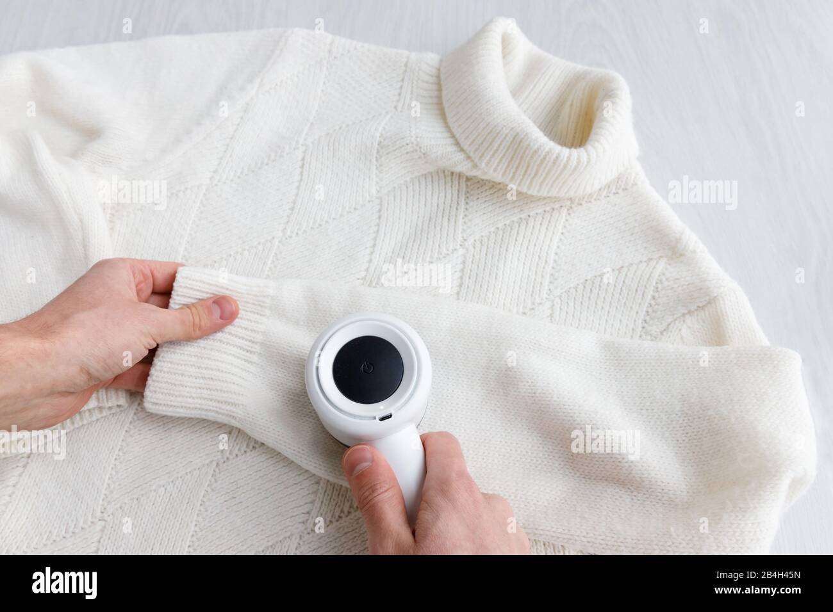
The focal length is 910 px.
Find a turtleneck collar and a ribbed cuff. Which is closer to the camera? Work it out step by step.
Turtleneck collar: pixel (536, 114), depth ≈ 60.2 cm
Ribbed cuff: pixel (215, 354), depth ≈ 53.6 cm
Depths: 53.6 < 60.2
Closer to the camera: ribbed cuff
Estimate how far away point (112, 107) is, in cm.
61.2
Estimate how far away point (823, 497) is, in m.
0.57
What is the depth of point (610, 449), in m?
0.51
